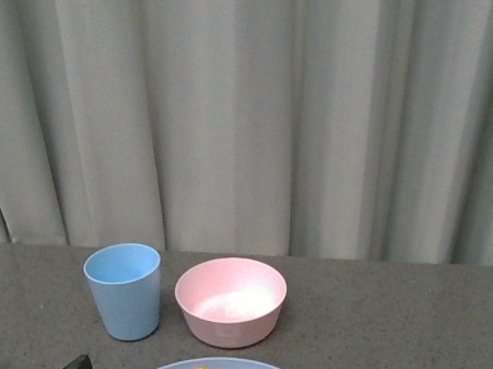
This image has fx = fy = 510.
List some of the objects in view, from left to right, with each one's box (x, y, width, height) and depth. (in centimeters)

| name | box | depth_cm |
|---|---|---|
| blue cup | [84, 243, 77, 98] | 55.3 |
| pink bowl | [175, 257, 111, 92] | 58.6 |

